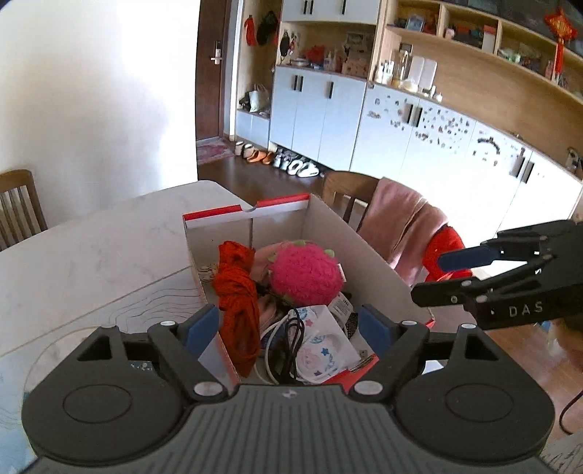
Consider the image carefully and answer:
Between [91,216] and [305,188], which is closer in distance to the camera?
[91,216]

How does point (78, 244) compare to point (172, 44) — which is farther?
point (172, 44)

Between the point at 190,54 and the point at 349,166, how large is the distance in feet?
4.879

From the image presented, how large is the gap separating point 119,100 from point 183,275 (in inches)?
39.64

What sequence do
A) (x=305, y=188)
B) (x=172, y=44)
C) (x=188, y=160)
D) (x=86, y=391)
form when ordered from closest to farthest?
1. (x=86, y=391)
2. (x=172, y=44)
3. (x=188, y=160)
4. (x=305, y=188)

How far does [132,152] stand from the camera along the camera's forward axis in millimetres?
1075

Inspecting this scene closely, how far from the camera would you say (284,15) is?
1.822 m

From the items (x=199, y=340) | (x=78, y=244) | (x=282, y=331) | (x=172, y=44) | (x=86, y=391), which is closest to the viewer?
(x=86, y=391)

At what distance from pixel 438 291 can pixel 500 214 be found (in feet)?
5.605

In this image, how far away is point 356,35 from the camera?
177.8 centimetres

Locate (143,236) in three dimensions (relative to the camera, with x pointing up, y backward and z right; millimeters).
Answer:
(16, -469, -279)

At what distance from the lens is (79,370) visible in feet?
0.179

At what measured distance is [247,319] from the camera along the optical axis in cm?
27.2

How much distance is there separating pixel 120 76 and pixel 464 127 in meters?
1.876

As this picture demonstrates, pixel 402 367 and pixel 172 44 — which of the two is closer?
pixel 402 367

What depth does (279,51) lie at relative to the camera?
209.6cm

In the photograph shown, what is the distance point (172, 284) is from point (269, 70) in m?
2.834

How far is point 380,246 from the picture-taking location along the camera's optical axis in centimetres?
72.6

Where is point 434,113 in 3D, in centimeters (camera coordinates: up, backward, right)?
(84.2, -143.5, 93.2)

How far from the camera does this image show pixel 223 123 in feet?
9.755

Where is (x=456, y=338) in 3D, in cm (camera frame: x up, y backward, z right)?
(-3.3, -8.0, 5.9)

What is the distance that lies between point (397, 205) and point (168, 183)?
3.744ft

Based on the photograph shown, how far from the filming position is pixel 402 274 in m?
0.678
